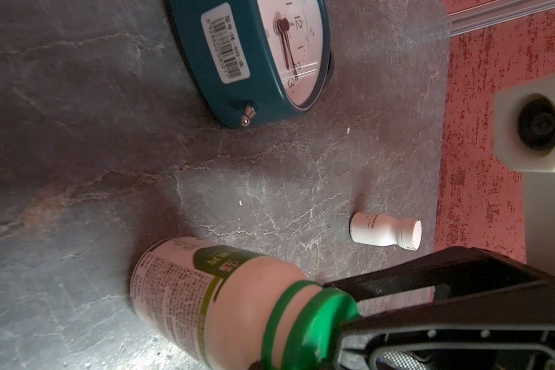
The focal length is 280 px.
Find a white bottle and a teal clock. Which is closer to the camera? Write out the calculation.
White bottle: at (373, 228), depth ≈ 31.8 cm
Teal clock: at (248, 14), depth ≈ 12.5 cm
Depths: 12.5 < 31.8
Closer to the camera: teal clock
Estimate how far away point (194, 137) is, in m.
0.171
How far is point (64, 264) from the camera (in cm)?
12.7
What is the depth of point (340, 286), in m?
0.126
